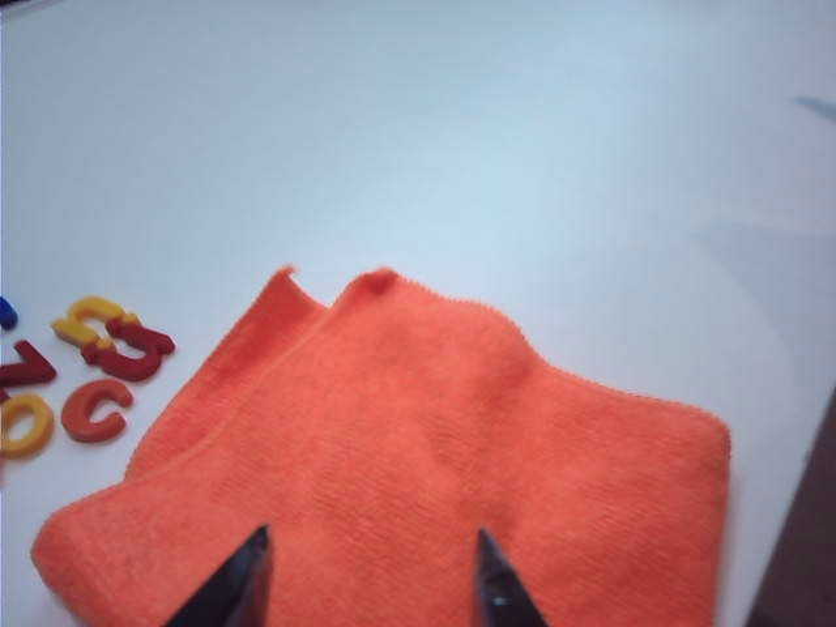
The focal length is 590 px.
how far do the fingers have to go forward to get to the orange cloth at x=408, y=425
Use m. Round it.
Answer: Approx. 0.09 metres.
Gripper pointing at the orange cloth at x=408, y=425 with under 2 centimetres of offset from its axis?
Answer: No.
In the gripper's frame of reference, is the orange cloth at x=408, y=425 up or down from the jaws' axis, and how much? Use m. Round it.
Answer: 0.05 metres down.
